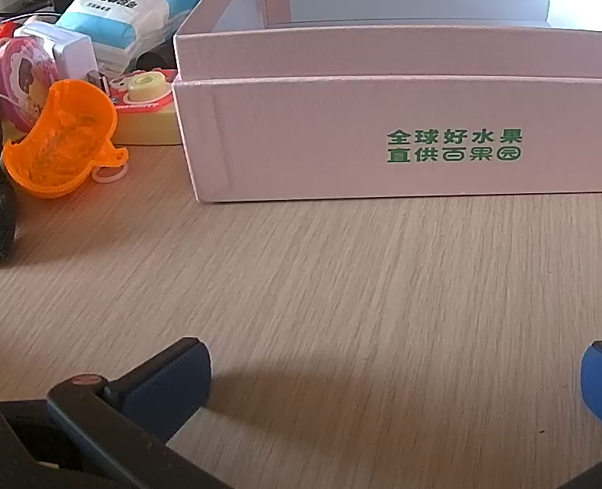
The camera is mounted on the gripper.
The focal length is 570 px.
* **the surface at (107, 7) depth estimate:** 12 inches
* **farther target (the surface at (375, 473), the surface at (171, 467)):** the surface at (375, 473)
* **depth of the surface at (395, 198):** 8 inches
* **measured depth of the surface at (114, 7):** 12 inches
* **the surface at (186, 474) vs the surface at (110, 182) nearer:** the surface at (186, 474)
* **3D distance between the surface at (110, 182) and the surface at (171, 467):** 7 inches
